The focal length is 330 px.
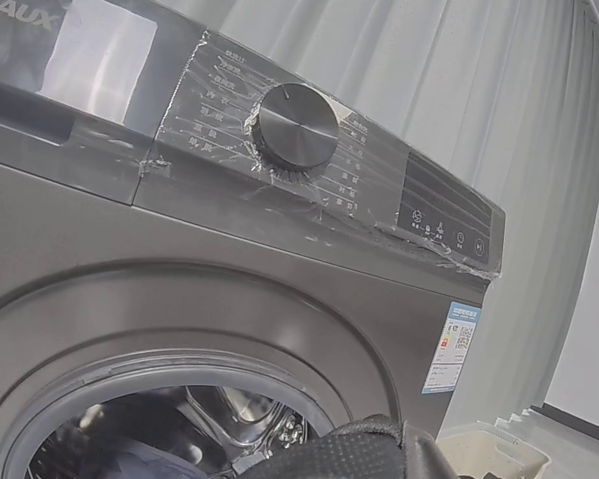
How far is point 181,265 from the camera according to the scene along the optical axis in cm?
21.9

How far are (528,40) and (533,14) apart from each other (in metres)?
0.185

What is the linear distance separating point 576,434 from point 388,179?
2.424 metres

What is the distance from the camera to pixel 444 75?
0.964m

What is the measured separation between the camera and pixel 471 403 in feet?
4.392

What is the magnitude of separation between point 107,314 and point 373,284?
0.201 meters

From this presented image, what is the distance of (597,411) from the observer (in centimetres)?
143.7

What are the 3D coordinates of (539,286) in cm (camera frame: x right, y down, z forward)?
(125.8, 25.1, 145.5)

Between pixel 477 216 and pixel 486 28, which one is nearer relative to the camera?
pixel 477 216

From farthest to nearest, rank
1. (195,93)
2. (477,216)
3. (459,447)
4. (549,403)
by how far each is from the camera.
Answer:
(549,403) → (459,447) → (477,216) → (195,93)

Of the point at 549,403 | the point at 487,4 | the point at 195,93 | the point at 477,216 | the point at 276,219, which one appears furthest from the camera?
the point at 549,403

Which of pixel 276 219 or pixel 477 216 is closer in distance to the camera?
pixel 276 219

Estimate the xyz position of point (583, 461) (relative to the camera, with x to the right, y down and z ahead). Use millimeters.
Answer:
(1426, 1208, 1110)

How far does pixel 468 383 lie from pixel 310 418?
1.351m

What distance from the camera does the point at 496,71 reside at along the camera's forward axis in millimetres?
1073

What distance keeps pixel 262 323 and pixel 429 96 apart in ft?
3.175

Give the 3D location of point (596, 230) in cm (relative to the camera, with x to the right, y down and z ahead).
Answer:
(204.6, -8.4, 172.8)

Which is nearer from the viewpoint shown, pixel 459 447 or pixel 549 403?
pixel 459 447

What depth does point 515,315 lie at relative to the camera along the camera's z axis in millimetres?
1380

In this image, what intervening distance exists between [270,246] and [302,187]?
0.046 metres

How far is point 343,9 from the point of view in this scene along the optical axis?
0.796m

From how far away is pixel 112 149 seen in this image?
0.185 metres

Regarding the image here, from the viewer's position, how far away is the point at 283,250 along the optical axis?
0.239 meters
